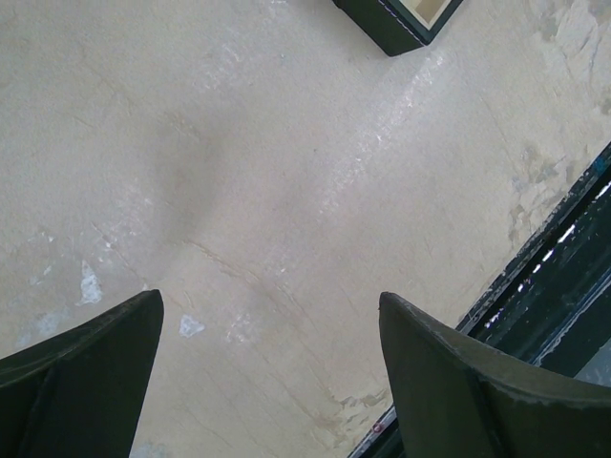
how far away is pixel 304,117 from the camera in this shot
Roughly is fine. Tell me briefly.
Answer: From where the picture was taken, pixel 304,117 is about 270 millimetres away.
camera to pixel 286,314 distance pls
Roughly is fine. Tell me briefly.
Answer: Pixel 286,314 appears at a camera distance of 302 millimetres.
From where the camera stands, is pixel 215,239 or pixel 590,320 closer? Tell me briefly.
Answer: Out of pixel 215,239 and pixel 590,320, closest to the camera is pixel 215,239.
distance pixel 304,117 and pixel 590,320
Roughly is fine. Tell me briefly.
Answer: The real-world distance between pixel 304,117 and pixel 590,320 is approximately 306 millimetres.
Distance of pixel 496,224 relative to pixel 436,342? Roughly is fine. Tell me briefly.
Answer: A straight line from pixel 436,342 to pixel 496,224 would be 262 millimetres long.
